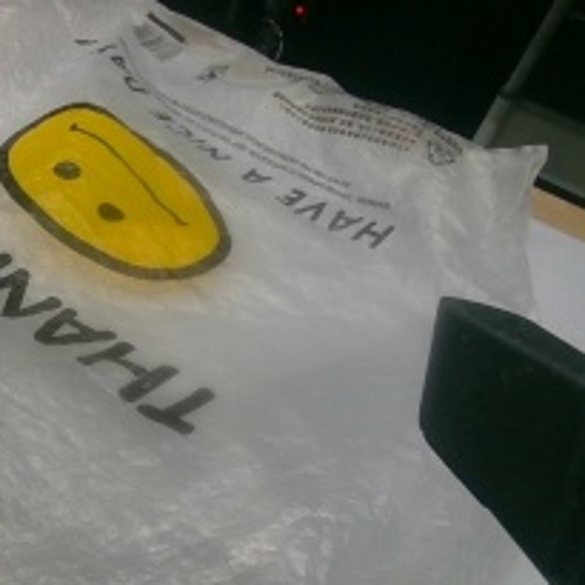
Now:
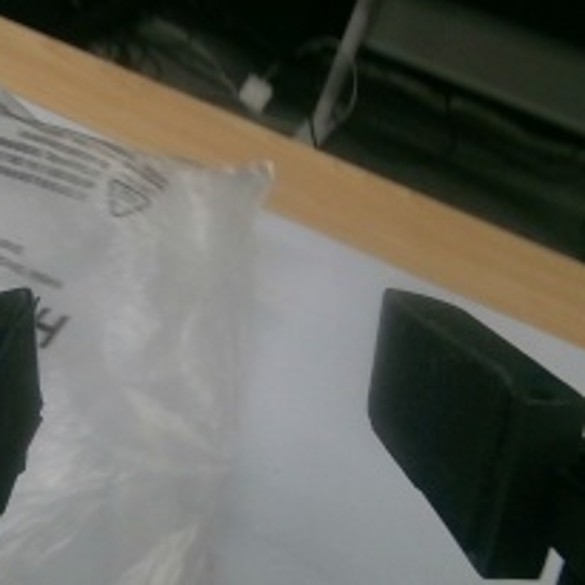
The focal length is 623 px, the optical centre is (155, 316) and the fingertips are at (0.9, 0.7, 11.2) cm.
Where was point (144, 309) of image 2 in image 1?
[456, 225]
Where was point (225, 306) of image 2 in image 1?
[510, 236]
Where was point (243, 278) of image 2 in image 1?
[517, 228]
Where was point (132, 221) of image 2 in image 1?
[444, 169]
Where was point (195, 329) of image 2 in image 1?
[491, 244]
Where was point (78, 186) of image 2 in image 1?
[402, 142]
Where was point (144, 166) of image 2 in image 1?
[447, 137]
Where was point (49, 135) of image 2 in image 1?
[375, 109]
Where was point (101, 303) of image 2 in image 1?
[424, 219]
